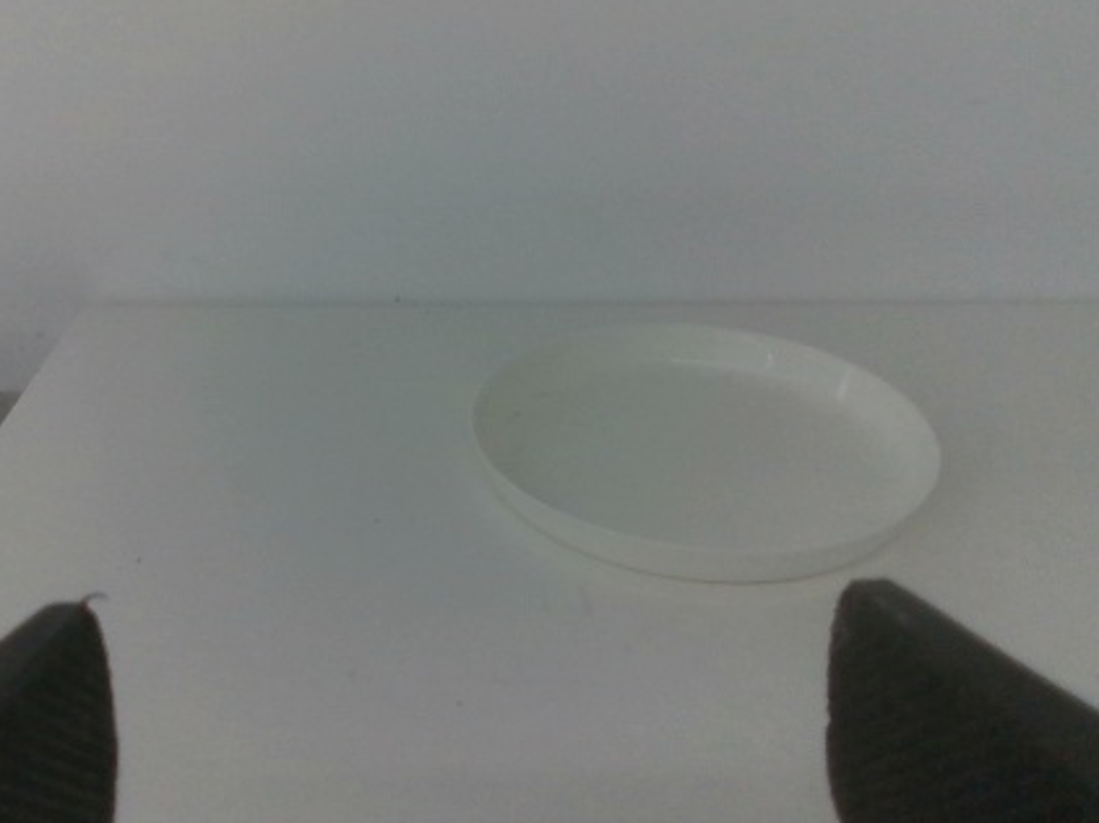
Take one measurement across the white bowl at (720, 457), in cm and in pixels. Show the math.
Physical span ≈ 17.7 cm
Edge pixels: (483, 453), (938, 453)
Span in pixels = 938 − 483 = 455 px
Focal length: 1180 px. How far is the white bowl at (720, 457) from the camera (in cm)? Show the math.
Depth = focal length × physical span / span in pixels = 1180 × 17.7 / 455 = 45.9 cm
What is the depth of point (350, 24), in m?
0.574
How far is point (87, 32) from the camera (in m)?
0.577
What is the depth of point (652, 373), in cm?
54.9
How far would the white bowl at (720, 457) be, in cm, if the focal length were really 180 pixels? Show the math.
Depth = focal length × physical span / span in pixels = 180 × 17.7 / 455 = 7.0 cm
